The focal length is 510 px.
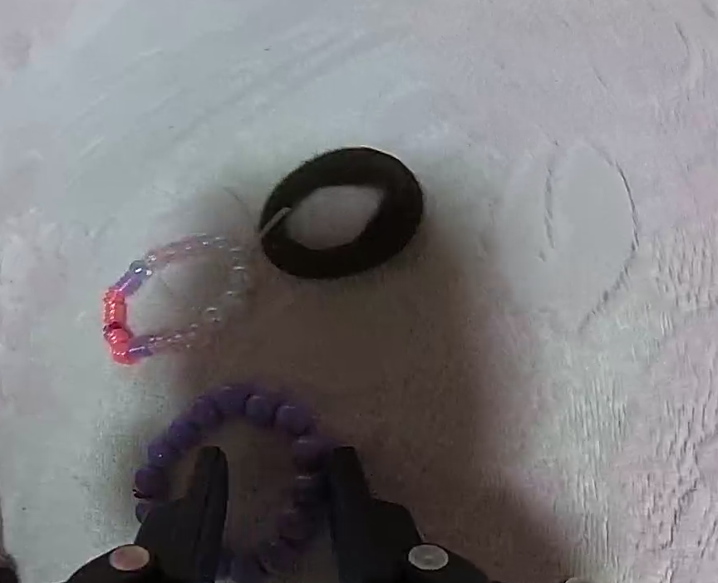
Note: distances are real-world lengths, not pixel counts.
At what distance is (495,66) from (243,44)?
0.382 ft

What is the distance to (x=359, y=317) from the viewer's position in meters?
0.14

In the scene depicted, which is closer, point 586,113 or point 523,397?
point 523,397

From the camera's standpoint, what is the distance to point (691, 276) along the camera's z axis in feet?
0.38

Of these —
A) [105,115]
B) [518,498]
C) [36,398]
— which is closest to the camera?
[518,498]

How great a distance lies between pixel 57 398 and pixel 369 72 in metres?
0.17

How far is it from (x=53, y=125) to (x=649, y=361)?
0.31 m

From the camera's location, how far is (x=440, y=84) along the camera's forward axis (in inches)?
6.50

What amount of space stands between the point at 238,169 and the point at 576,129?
115 mm

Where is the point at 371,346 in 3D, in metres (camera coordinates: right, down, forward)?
(0.003, 0.014, 0.134)

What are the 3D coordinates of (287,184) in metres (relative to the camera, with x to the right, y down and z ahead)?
(-0.021, -0.033, 0.153)

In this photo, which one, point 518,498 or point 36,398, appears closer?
point 518,498

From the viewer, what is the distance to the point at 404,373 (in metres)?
0.13

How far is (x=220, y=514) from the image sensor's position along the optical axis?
0.09 metres

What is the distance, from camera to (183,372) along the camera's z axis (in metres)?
0.15

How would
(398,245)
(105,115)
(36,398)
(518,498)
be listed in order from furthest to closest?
(105,115) > (36,398) > (398,245) > (518,498)

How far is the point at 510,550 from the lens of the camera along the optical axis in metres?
0.10

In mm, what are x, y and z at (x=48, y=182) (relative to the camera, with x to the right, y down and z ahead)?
(-155, -59, 221)

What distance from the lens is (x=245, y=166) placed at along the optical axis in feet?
0.57

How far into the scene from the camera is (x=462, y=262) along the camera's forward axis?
137mm

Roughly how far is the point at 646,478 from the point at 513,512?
0.03m

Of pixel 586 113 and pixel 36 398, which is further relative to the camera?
pixel 36 398

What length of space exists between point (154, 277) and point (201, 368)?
0.04 meters
